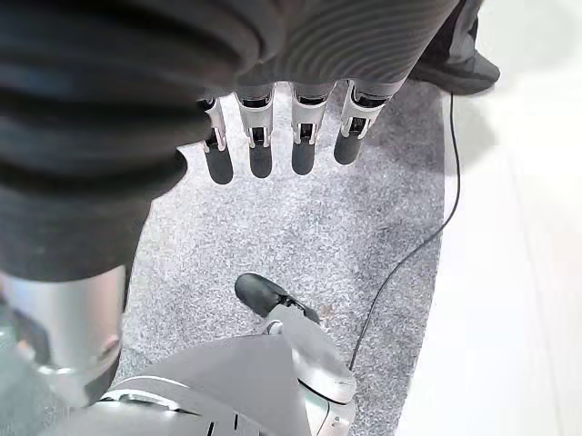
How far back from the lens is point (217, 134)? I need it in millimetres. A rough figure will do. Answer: about 145 millimeters
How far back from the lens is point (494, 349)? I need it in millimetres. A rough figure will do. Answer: about 614 millimeters
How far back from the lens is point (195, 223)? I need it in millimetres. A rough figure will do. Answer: about 677 millimeters
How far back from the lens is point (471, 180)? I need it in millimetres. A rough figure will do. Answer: about 736 millimeters
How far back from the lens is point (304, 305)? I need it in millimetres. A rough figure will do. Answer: about 626 millimeters
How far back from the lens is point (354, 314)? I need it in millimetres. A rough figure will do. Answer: about 630 millimeters
